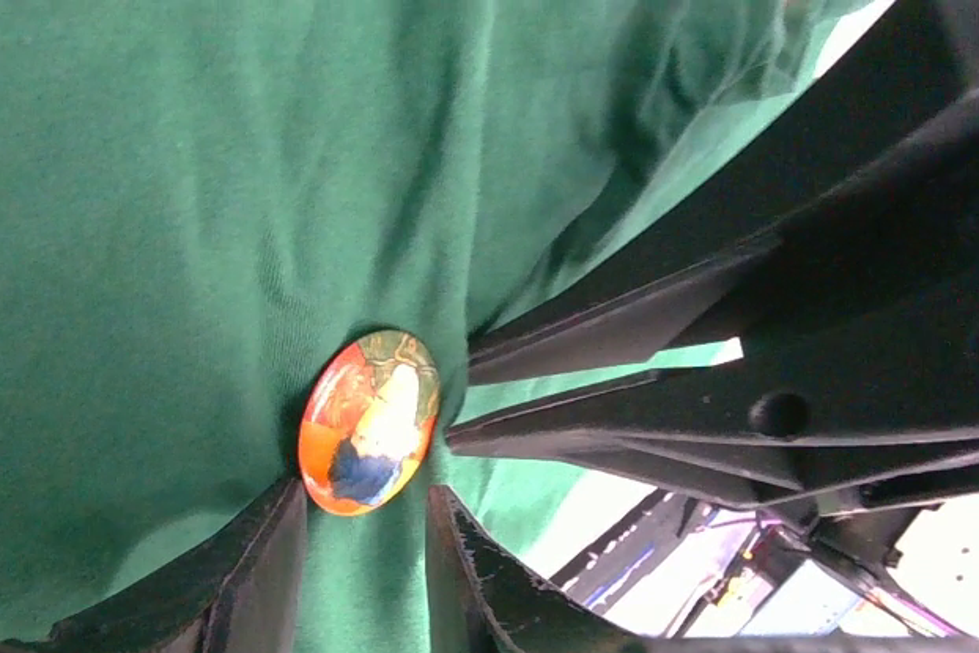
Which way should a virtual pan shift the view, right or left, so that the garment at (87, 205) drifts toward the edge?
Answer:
Right.
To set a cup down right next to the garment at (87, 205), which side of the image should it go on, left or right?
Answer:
Left.
